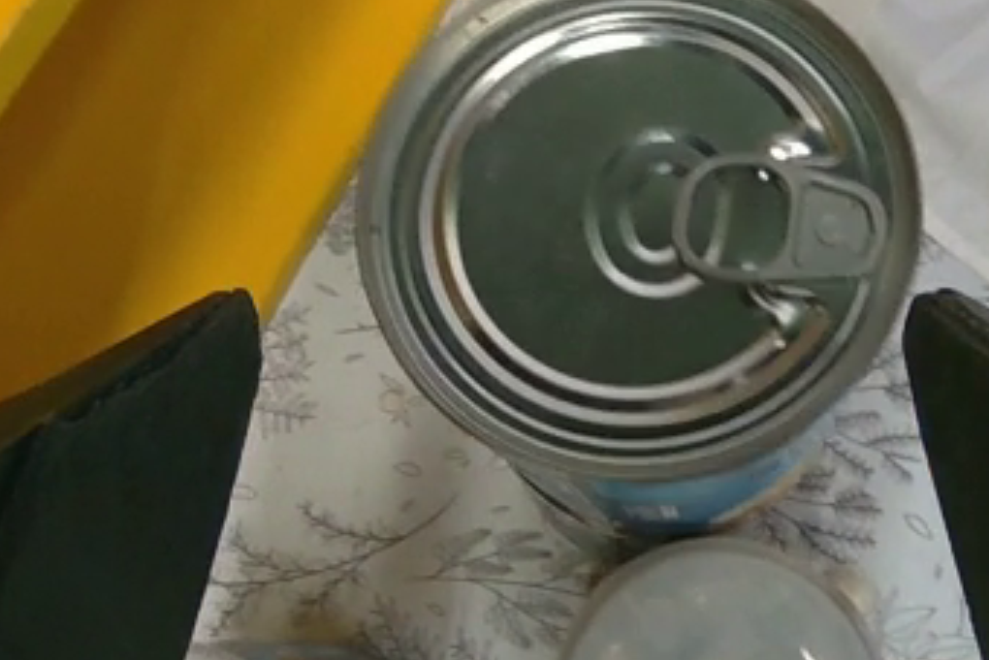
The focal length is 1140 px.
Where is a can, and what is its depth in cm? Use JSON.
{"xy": [641, 202], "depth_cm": 17.5}
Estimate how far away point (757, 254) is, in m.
0.170
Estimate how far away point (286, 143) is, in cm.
40.6
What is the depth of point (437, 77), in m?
0.181
